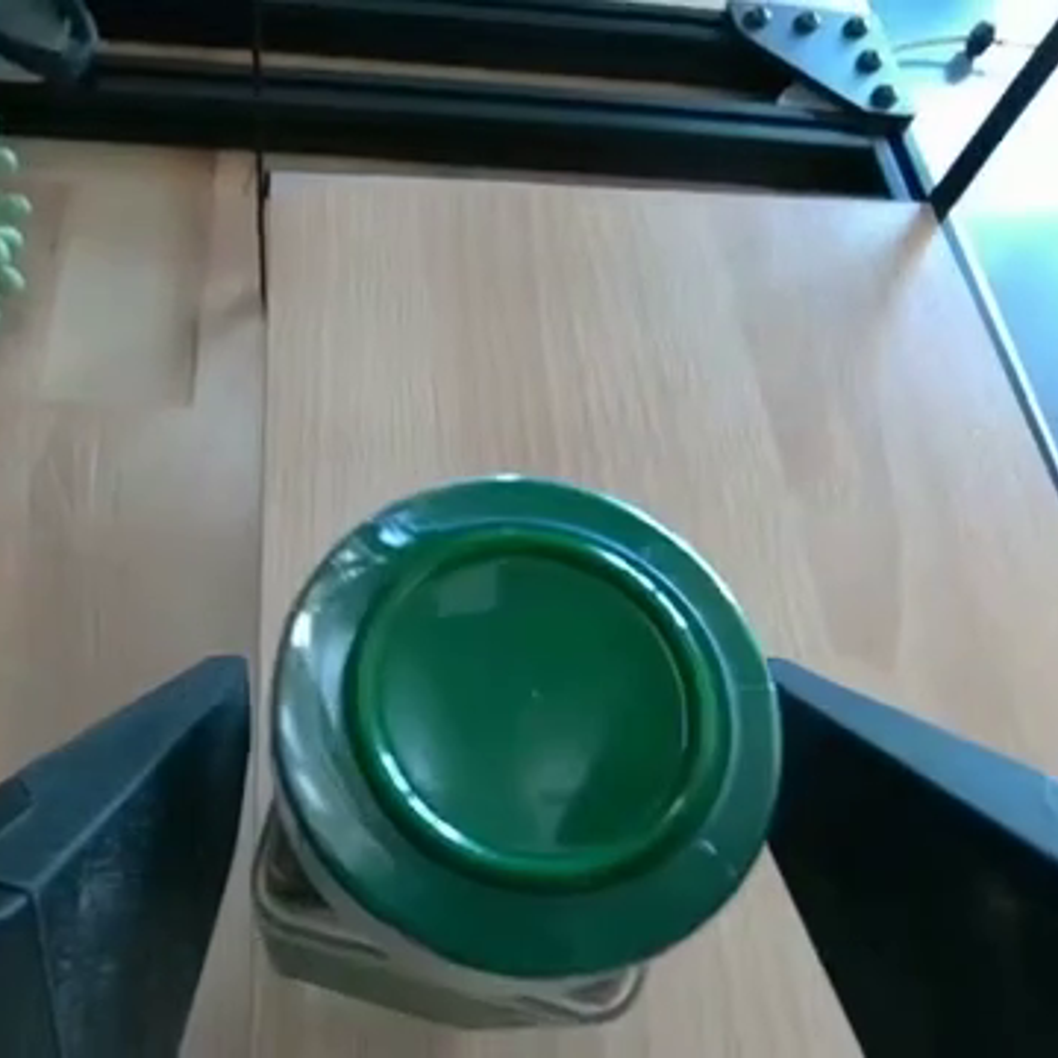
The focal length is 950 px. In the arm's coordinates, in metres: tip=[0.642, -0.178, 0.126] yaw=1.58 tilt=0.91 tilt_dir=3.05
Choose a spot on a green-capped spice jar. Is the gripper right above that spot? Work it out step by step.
Green-capped spice jar: pixel (524, 695)
Where the gripper would land: (501, 691)
Gap right in the image ≈ -0.004 m
Gap up in the image ≈ -0.011 m
Image right, in the arm's axes = (cos(yaw), sin(yaw)) = (cos(1.58), sin(1.58)) = (-0.009, 1.000)
Image up, in the arm's axes = (-sin(yaw), cos(yaw)) = (-1.000, -0.009)
Move = gap right × image right + gap up × image up = -0.004 × (-0.009, 1.000) + (-0.011) × (-1.000, -0.009) = (0.011, -0.004) m
Goal = tip + move = (0.642, -0.178) + (0.011, -0.004) = (0.653, -0.182) m
Distance to move = √(0.011² + (-0.004)²) = 0.012 m
Lined up (within 0.02 m)? 0.012 < 0.02, so yes
